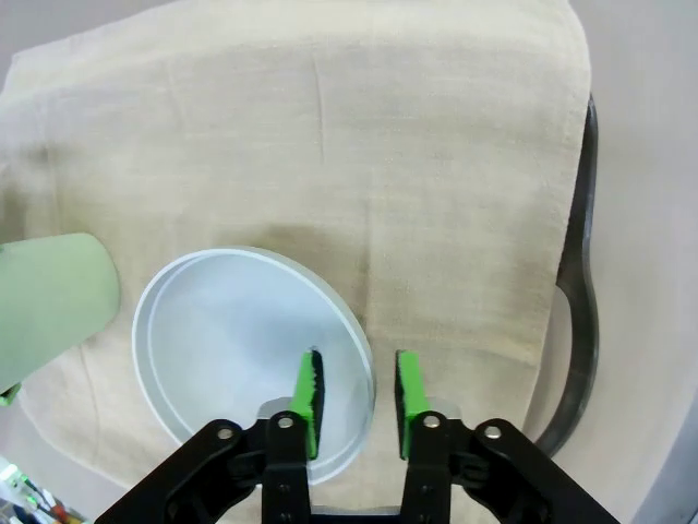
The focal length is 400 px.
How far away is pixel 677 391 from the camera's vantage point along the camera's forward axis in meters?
0.17

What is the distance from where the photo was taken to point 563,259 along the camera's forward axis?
0.16 m

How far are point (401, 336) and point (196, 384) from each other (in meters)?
0.10

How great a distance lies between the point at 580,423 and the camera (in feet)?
0.62

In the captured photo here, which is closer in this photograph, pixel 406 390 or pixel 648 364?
pixel 406 390

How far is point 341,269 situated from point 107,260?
148mm

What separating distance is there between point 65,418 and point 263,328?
23.7 cm

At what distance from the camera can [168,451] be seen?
9.35 inches

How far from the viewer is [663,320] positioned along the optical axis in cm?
16.8

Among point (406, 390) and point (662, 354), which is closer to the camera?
point (406, 390)

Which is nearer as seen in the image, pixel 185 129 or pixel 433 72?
pixel 433 72

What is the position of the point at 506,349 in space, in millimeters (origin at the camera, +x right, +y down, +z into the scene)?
(73, 38, 177)

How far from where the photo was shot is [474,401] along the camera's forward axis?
187 millimetres

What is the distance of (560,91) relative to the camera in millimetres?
136

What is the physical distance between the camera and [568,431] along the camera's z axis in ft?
0.50

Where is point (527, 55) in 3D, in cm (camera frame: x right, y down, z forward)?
(7.1, -8.9, 13.6)

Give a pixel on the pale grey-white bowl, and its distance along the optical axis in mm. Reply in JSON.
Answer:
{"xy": [230, 329], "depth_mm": 176}
